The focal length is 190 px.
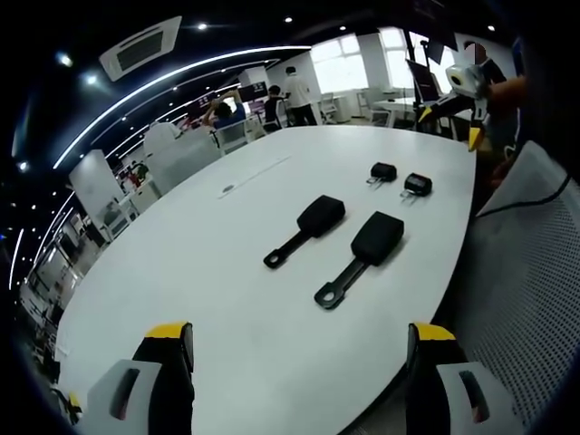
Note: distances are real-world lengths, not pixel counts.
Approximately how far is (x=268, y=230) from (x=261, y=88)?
3.69m

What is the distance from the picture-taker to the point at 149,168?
84.4 cm

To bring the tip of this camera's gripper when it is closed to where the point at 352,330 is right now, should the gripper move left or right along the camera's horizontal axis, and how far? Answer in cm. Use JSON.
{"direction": "right", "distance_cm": 5.4}

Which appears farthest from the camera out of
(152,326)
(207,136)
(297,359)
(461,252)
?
(207,136)

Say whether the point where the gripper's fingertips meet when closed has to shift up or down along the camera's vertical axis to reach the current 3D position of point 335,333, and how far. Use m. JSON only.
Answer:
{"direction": "down", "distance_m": 0.053}

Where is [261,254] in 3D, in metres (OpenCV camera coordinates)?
(-0.060, 0.038, 0.308)

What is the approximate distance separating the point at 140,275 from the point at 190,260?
195 millimetres

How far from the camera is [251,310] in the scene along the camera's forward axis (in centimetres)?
23.2

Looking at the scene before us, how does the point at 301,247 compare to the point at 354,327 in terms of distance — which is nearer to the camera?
the point at 354,327

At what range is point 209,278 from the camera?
29.5cm

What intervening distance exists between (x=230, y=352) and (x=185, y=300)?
0.14 m

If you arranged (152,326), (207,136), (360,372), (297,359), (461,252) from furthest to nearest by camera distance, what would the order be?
(207,136) > (152,326) > (461,252) > (297,359) > (360,372)

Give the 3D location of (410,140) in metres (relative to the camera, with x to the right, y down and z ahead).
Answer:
(0.379, -0.306, 0.521)

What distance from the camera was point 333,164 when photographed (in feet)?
1.60

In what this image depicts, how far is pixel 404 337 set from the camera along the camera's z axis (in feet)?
0.51

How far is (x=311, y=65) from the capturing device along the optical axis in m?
3.35

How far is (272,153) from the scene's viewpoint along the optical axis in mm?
724

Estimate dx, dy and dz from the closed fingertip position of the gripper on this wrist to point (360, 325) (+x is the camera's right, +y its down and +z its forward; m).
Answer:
(0.063, 0.044, 0.067)

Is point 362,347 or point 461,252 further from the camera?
point 461,252

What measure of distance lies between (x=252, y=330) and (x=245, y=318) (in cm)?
2.1

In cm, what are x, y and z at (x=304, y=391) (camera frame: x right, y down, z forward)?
(0.6, 16.0, 14.3)

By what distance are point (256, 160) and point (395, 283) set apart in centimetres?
66.2

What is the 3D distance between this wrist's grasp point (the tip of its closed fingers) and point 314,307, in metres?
0.10

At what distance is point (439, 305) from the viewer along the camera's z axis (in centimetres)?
16.4

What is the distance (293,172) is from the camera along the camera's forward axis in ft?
1.68

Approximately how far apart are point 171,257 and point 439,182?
62.0 centimetres

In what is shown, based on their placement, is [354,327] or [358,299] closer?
[354,327]
